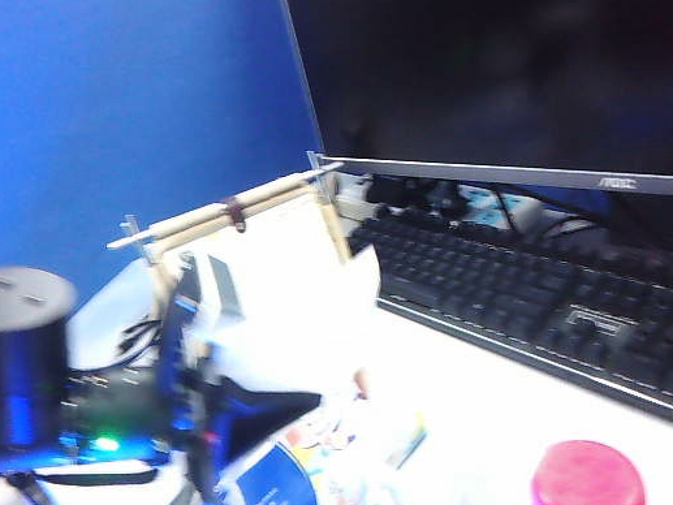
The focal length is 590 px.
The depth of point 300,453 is 41.1 centimeters.
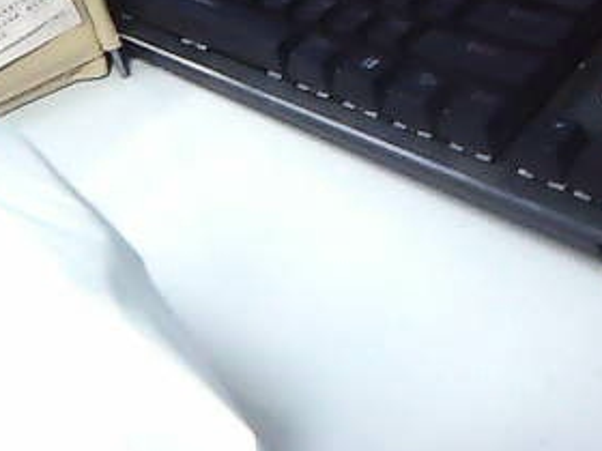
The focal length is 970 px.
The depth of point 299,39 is 37.1 centimeters.
